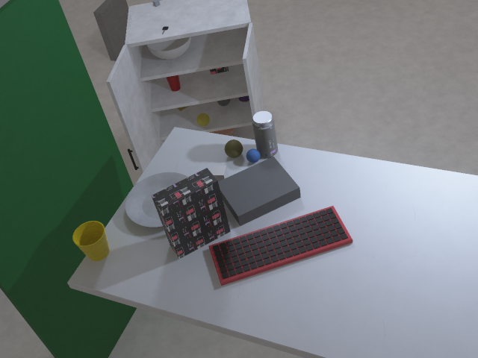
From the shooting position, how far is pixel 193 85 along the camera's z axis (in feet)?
8.88

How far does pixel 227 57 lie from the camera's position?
2.52 metres

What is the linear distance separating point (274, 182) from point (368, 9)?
8.839 feet

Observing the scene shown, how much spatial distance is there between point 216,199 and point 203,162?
0.34 m

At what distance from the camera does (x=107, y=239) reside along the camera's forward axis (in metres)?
1.58

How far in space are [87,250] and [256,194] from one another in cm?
48.2

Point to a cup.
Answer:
(90,236)

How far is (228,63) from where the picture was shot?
2.49 metres

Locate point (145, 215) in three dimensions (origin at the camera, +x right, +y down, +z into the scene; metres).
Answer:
(-0.271, 0.107, 1.676)

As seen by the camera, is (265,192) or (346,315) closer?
(346,315)

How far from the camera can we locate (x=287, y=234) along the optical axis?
5.039 feet

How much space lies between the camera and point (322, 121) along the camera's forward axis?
321.0cm

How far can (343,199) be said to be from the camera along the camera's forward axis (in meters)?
1.61

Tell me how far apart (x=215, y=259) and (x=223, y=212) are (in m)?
0.12

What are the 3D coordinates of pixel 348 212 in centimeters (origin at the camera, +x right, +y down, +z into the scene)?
(29.8, 9.0, 158.1)

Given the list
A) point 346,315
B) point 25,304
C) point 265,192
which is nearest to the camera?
point 346,315

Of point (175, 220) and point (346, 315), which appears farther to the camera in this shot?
point (175, 220)

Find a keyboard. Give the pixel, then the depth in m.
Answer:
[278,245], 1.516 m

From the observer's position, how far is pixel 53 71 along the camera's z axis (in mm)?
1787
